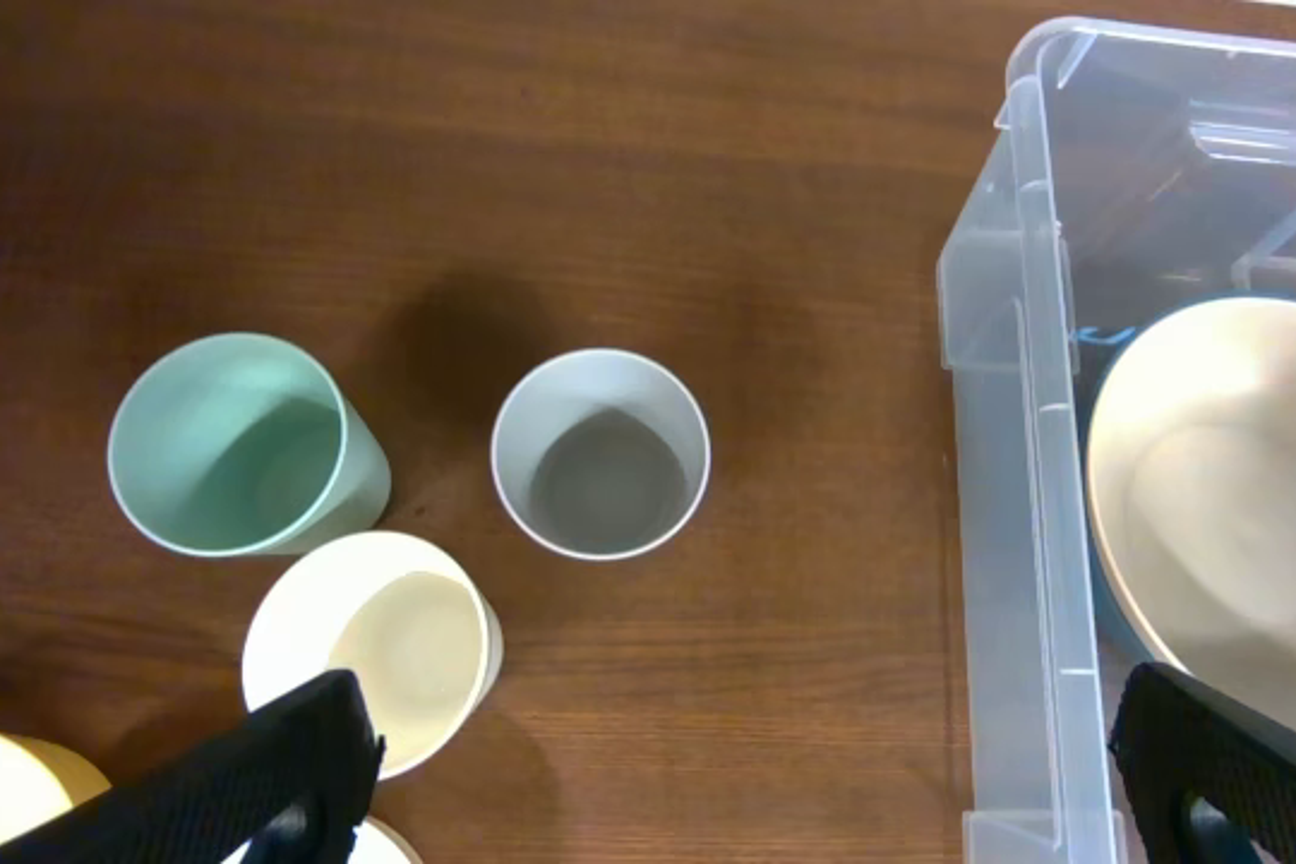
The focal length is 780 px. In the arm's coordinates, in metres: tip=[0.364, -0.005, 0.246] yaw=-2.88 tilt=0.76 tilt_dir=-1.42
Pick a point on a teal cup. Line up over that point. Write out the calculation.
Teal cup: pixel (248, 466)
Spot straight below the gripper: (684, 682)
Offset right in the image ≈ -0.188 m
Offset up in the image ≈ 0.086 m
Image right, in the arm's axes = (cos(yaw), sin(yaw)) = (cos(-2.88), sin(-2.88)) = (-0.966, -0.259)
Image up, in the arm's axes = (-sin(yaw), cos(yaw)) = (0.259, -0.966)
Move = offset right * image right + offset up * image up = -0.188 * (-0.966, -0.259) + 0.086 * (0.259, -0.966) = (0.204, -0.034) m
Target = tip + move = (0.364, -0.005) + (0.204, -0.034) = (0.568, -0.039) m
Distance to move = sqrt(0.204^2 + (-0.034)^2) = 0.207 m
Already lined up (within 0.02 m)? 0.207 >= 0.02, so no
